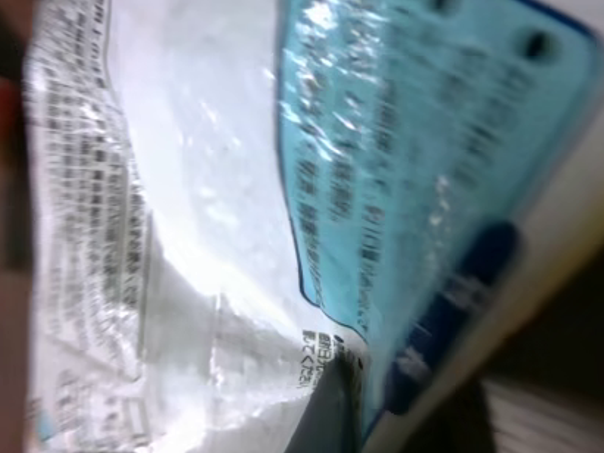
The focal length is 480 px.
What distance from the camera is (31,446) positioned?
20.1 cm

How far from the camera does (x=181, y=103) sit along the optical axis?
0.126 metres

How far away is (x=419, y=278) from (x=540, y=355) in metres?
0.028

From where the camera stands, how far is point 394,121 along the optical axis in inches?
3.62

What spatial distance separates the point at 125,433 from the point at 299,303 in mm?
83

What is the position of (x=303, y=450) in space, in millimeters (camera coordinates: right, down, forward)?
(0, 29, 63)

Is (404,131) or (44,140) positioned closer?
(404,131)

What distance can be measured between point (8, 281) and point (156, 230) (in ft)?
0.282

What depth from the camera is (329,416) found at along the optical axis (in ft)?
0.230

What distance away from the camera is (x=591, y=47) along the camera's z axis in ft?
0.247

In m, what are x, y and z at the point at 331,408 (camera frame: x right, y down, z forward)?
(0.005, 0.028, 0.073)

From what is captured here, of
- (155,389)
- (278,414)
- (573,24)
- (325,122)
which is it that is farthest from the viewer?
(155,389)

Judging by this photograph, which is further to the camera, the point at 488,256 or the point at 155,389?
the point at 155,389

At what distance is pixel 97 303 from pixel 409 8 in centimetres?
12.5

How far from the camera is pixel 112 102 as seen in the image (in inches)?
5.48

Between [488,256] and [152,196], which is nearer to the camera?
[488,256]

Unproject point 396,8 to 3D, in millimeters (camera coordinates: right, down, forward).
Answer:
(18, -42, 89)

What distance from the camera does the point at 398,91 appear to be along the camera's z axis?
3.56 inches

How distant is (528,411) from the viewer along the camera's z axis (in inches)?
3.60

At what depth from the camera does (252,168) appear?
0.118 metres

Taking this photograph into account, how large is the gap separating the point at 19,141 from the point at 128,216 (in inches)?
2.16

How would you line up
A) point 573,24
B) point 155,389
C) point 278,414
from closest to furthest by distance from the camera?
point 573,24, point 278,414, point 155,389

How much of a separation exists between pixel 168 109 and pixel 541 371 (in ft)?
0.356
